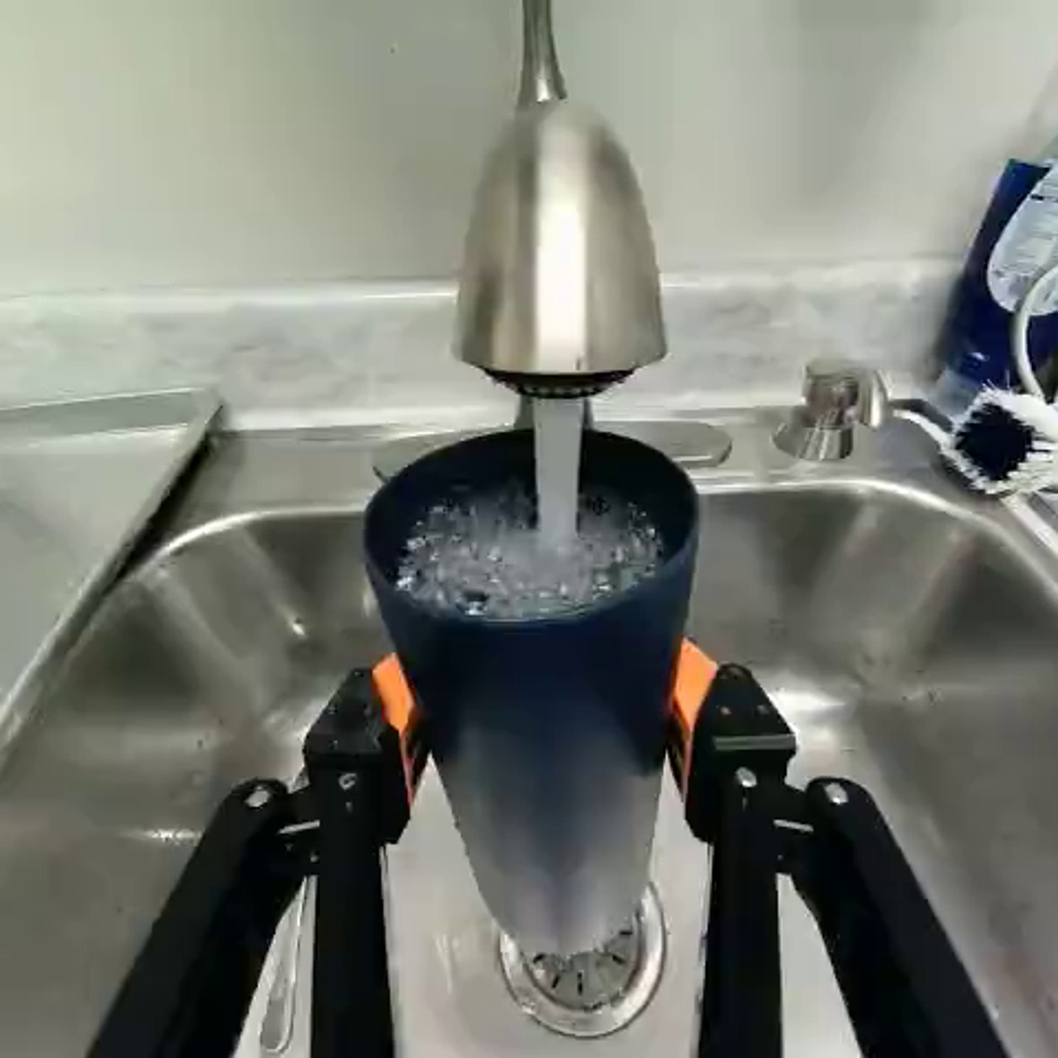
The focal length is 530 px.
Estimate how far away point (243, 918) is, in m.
0.104
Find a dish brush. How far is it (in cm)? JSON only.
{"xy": [1008, 448], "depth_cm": 32.2}
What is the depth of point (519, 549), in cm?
15.2
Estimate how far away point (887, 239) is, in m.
0.398
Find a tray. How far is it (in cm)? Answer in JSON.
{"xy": [5, 574], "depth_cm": 30.1}
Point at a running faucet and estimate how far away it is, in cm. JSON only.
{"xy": [565, 245], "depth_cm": 11.5}
